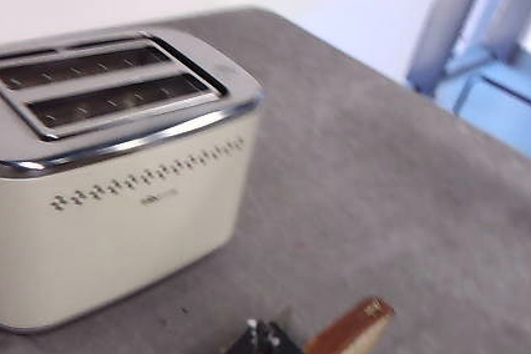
### gripper pushed 37 cm where it points... still short of the toaster?
no

### Before grasping the toaster, does the gripper need to go left?
yes

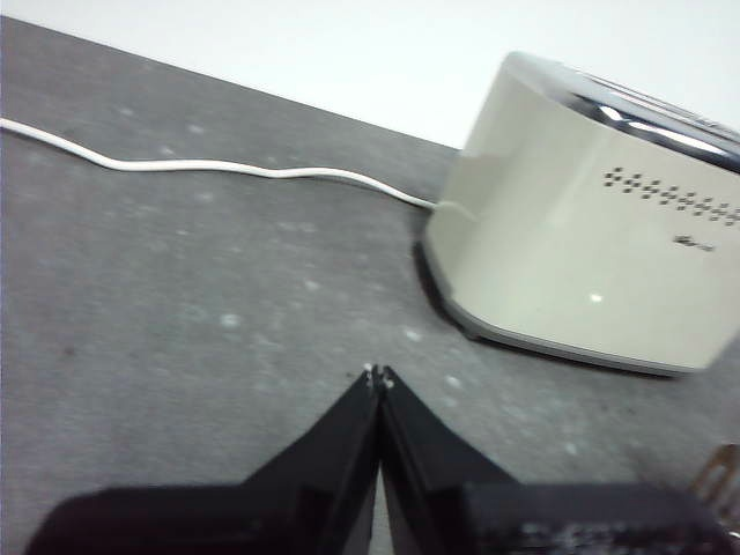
### gripper pushed 13 cm where it points... still short of the toaster?
yes

### Before grasping the toaster, does the gripper need to go left?
no

